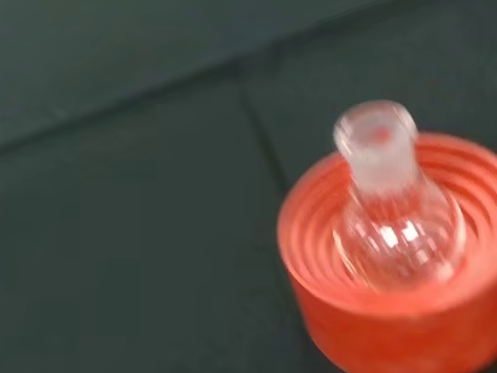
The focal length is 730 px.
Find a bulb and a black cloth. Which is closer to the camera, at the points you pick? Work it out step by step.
Bulb: pixel (398, 233), depth ≈ 28.0 cm
Black cloth: pixel (85, 129), depth ≈ 47.0 cm
Comparison: 28.0 < 47.0
Closer: bulb
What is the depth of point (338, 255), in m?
0.30
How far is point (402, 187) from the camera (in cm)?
27.2
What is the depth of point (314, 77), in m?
0.44
